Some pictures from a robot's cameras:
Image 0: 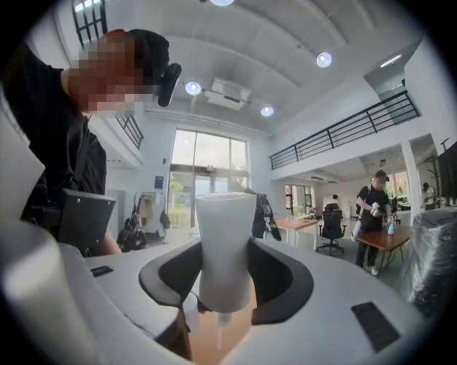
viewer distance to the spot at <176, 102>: 4.30 metres
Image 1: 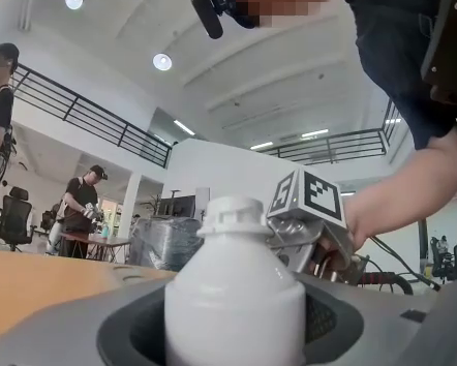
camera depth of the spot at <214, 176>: 3.82 metres
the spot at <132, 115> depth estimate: 4.67 metres
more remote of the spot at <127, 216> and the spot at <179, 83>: The spot at <179, 83>
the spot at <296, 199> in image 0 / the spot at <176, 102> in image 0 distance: 9.18 metres
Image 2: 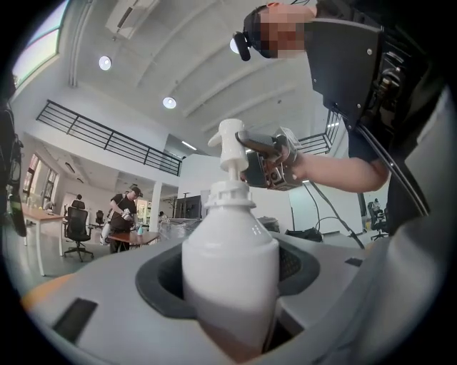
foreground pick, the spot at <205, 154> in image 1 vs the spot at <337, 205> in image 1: The spot at <337, 205> in image 1
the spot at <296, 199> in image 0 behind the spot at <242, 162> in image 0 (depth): 1.00 metres
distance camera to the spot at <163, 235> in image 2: 1.38 metres
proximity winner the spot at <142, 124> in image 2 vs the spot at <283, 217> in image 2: The spot at <283, 217> in image 2
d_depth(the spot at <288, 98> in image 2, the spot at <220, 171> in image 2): 0.61 metres
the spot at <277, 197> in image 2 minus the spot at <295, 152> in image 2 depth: 2.20 metres
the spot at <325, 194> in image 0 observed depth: 6.66 metres
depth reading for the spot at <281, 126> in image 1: 7.44 metres
